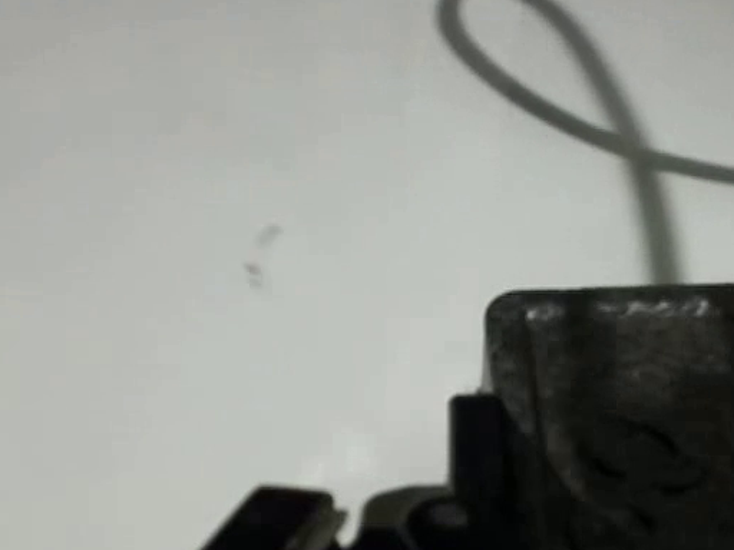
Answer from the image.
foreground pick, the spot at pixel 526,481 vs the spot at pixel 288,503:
the spot at pixel 288,503
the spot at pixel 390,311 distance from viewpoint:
12.4 inches
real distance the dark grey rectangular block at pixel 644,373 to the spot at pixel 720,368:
0.5 inches
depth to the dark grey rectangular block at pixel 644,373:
6.2 inches
